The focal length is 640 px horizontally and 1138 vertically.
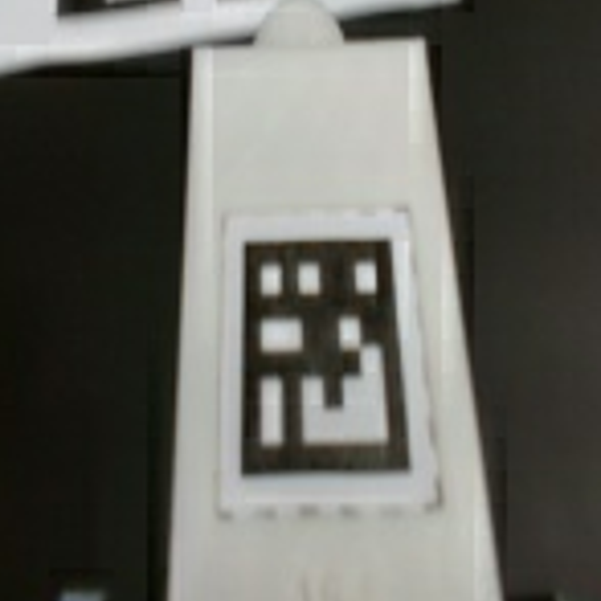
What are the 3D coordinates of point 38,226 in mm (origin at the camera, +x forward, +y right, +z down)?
(223, -91, -14)

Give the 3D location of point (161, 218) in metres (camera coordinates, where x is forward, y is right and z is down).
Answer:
(0.226, -0.049, -0.016)

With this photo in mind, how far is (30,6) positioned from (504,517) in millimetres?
205

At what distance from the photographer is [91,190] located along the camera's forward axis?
0.750 feet

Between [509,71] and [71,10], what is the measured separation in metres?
0.171

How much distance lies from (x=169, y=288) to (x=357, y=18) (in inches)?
3.86

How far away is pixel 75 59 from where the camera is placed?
0.246 m

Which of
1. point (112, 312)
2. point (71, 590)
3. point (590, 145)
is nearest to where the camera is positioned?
point (71, 590)

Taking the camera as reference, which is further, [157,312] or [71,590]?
[157,312]

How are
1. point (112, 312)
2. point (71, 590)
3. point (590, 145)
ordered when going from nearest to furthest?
point (71, 590)
point (112, 312)
point (590, 145)

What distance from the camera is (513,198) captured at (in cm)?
23.3

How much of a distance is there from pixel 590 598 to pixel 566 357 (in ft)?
0.147

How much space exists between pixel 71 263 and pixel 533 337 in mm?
156

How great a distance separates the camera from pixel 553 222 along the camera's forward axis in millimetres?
230

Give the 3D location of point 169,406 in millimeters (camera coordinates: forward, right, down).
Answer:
(205, -42, 19)

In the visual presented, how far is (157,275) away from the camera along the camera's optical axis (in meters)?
0.219

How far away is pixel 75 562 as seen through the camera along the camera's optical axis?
19.0cm

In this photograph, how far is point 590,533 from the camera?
0.648ft

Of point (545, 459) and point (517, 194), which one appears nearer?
point (545, 459)

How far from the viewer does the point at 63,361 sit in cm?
20.9

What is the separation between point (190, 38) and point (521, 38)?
0.424 ft

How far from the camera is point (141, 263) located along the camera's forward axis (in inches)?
8.67
